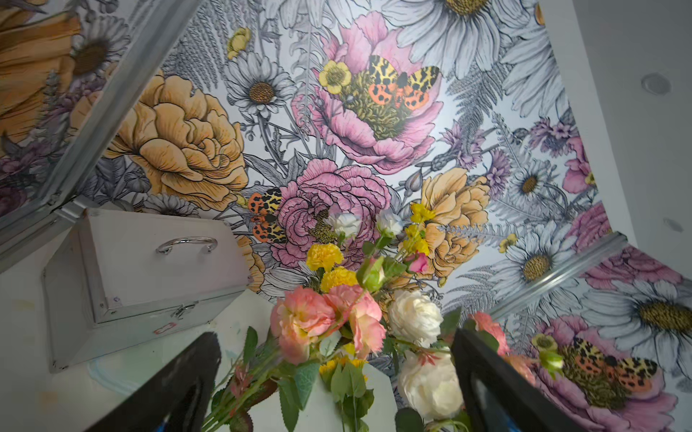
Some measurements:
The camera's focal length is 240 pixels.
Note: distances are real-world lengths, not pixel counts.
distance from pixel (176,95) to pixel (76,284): 34.0 centimeters.
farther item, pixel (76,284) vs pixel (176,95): Pixel (176,95).
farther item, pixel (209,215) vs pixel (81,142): Pixel (209,215).
